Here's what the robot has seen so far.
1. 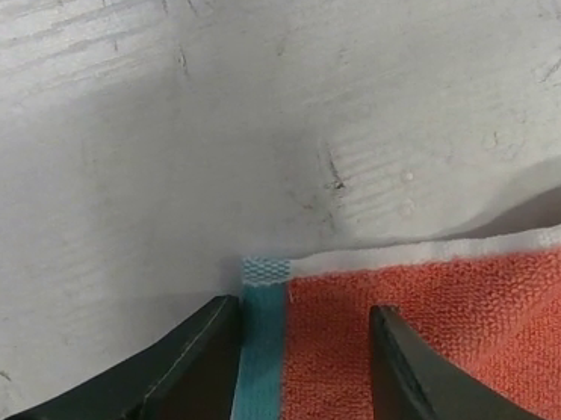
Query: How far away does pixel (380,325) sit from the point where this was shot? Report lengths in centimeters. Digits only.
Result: 12.1
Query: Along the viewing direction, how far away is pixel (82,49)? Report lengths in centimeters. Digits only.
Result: 12.7
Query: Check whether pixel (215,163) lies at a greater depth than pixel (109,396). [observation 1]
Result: Yes.
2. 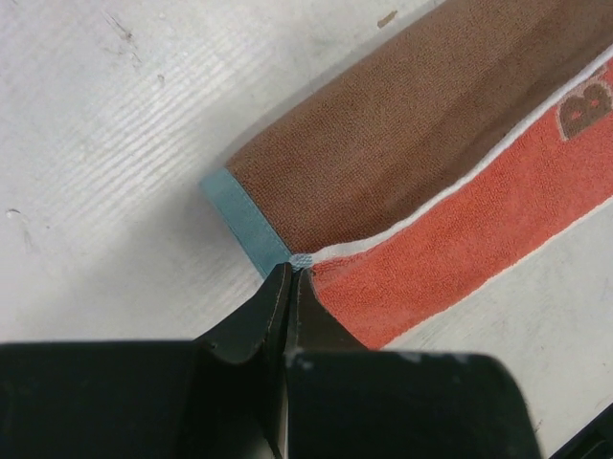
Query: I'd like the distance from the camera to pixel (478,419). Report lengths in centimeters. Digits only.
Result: 2.9
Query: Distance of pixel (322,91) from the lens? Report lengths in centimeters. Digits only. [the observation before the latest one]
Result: 13.6
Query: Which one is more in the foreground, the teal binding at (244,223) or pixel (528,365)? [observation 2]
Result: teal binding at (244,223)
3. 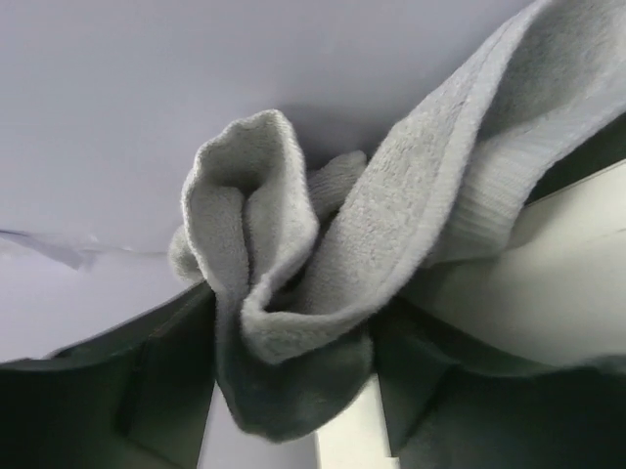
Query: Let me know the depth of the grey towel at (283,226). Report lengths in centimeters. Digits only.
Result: 12.6
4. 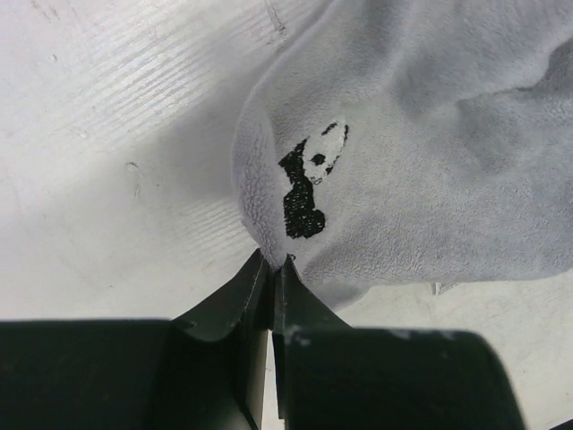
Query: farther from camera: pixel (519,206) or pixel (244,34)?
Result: pixel (519,206)
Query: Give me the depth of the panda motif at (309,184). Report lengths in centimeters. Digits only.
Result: 18.0
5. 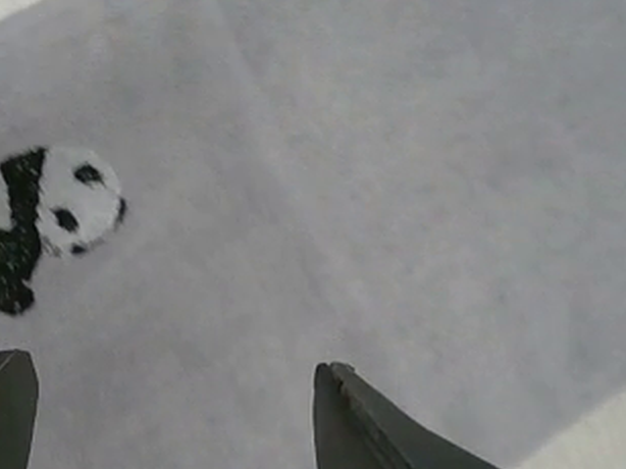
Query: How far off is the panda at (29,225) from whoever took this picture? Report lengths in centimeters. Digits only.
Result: 25.6
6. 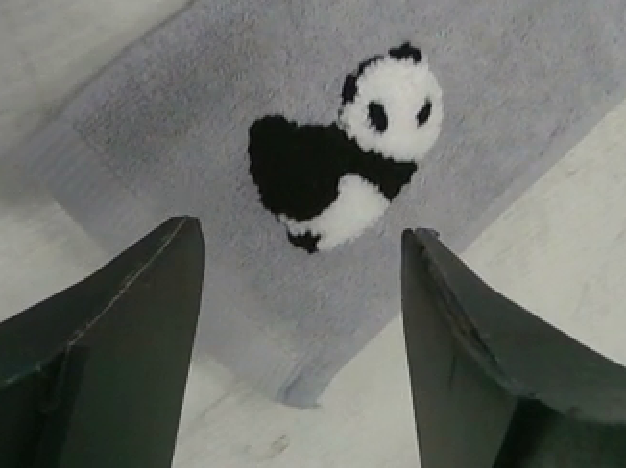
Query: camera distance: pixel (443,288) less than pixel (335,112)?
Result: Yes.
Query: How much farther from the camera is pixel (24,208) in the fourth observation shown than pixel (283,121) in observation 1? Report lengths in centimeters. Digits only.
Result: 3.7
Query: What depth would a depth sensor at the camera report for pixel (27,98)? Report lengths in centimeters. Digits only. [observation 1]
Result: 12.9
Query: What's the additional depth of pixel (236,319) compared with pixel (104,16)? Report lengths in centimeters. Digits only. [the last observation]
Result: 5.3
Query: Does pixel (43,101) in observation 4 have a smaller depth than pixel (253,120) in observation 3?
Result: No.
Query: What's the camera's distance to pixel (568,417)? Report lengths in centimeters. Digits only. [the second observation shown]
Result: 29.7
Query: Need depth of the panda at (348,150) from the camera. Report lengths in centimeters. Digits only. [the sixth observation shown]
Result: 23.2
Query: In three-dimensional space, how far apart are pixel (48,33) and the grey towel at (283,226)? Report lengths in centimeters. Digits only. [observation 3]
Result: 8.5
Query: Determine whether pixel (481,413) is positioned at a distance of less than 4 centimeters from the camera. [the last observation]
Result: No.
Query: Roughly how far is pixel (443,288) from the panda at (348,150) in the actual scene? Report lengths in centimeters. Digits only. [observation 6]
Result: 12.9
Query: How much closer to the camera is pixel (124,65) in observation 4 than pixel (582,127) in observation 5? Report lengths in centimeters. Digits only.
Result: 20.4
